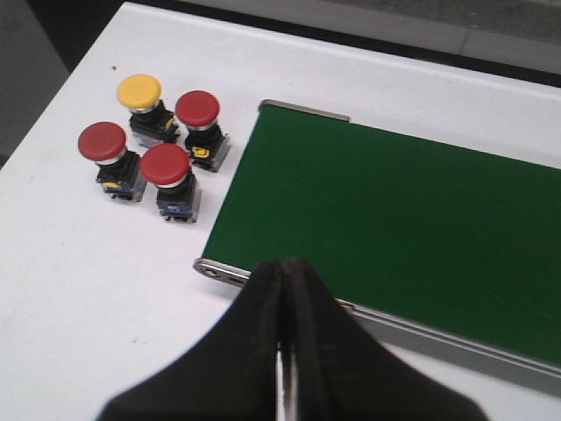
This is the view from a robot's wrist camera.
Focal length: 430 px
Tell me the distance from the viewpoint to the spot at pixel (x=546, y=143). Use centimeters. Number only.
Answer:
43.1
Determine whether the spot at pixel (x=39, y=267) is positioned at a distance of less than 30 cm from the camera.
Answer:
nope
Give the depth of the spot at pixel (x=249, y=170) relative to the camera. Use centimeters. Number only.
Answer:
33.9
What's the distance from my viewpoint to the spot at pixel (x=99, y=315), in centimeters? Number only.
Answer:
35.0
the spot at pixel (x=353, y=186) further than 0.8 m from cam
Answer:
nope
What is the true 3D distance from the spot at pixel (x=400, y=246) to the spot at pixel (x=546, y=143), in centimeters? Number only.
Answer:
23.5
